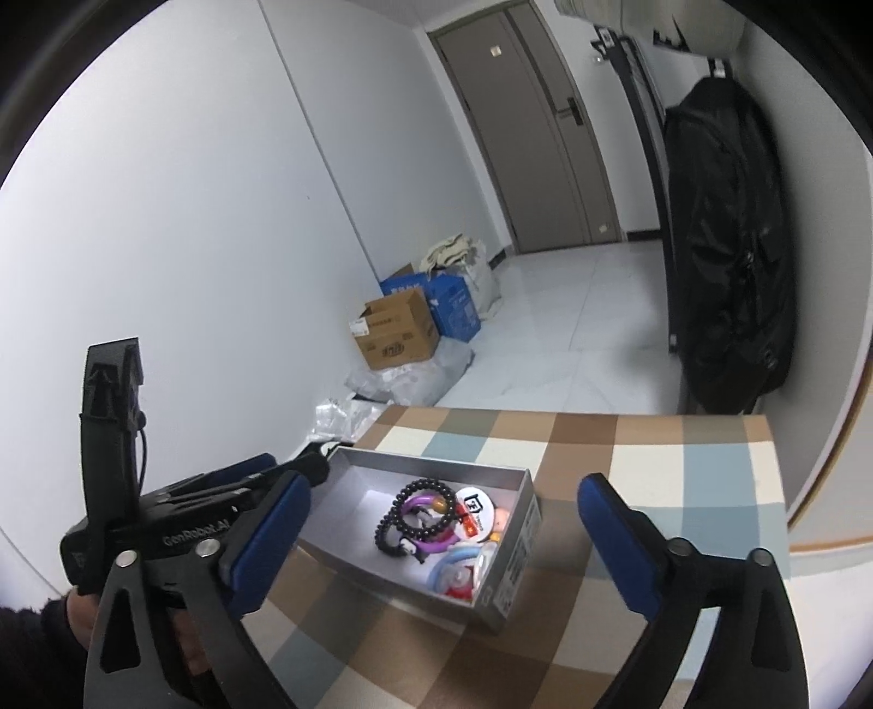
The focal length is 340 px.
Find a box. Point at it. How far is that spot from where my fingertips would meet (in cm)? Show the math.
Where the fingertips would meet: at (448, 471), depth ≈ 12.9 cm
Box: at (395, 331), depth ≈ 116.0 cm
Forward = object depth − fingertip depth = 116.0 − 12.9 = 103.1 cm
Right of the fingertips ≈ -17.4 cm
Down from the fingertips ≈ -20.3 cm
Distance = √(forward² + right² + down²) = √(103.1² + (-17.4)² + (-20.3)²) = 106.5 cm
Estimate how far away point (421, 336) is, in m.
1.159
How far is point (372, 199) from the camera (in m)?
1.340
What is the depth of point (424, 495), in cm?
27.7
